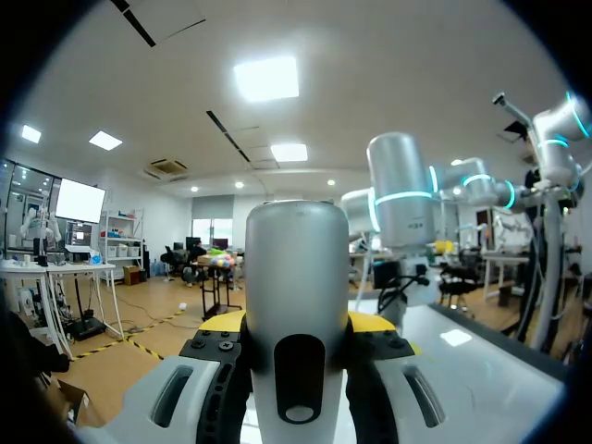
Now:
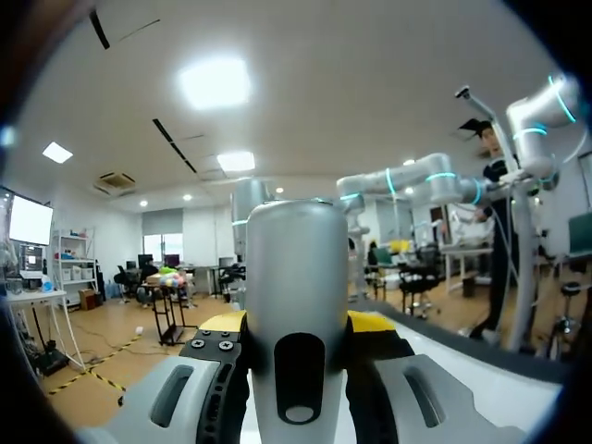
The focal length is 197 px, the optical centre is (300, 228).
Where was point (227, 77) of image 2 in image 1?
[279, 73]
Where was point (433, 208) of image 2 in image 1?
[479, 211]
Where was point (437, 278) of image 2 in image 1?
[476, 283]
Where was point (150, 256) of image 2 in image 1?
[198, 239]
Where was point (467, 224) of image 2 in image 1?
[509, 230]
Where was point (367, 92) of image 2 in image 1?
[415, 91]
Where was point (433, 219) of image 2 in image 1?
[478, 223]
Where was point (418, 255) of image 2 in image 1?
[460, 258]
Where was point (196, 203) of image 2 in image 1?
[248, 190]
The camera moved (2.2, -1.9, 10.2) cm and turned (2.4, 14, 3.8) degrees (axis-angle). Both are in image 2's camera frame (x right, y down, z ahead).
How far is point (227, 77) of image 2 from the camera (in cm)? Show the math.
In image 1: (279, 73)
Lens distortion: too large to triangulate
Estimated depth: about 129.6 cm
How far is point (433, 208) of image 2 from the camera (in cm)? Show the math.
In image 1: (479, 211)
Lens distortion: too large to triangulate
Estimated depth: about 471.0 cm
